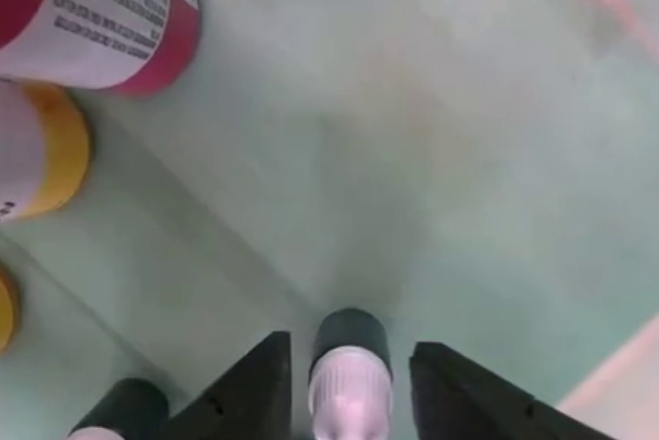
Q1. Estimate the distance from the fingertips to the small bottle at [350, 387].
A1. 1.4 cm

